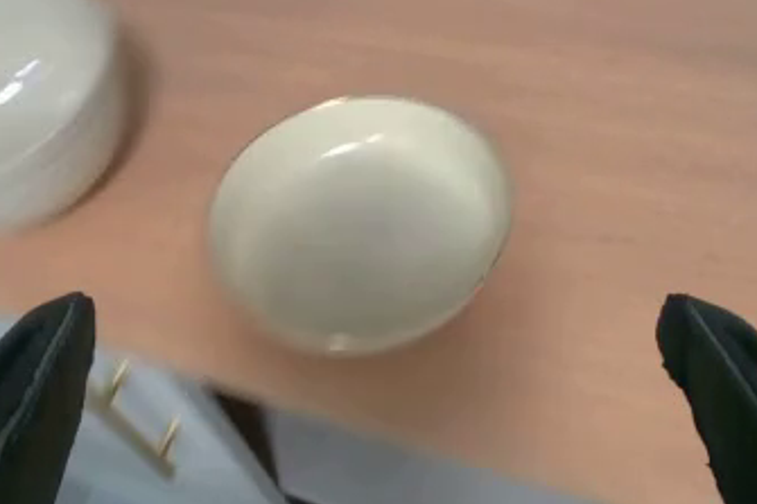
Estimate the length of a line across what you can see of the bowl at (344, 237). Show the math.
Physical span ≈ 13.8 cm
Opposite edges: (258, 324), (461, 121)
Span in the image = √((461 − 258)² + (324 − 121)²) = 287 px
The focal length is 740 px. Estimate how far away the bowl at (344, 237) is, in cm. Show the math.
Depth = focal length × physical span ÷ span in the image = 740 × 13.8 ÷ 287 = 35.6 cm
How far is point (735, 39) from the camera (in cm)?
40.8
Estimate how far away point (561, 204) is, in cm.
35.8
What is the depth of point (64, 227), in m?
0.390
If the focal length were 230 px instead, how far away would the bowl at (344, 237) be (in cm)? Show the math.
Depth = focal length × physical span ÷ span in the image = 230 × 13.8 ÷ 287 = 11.1 cm
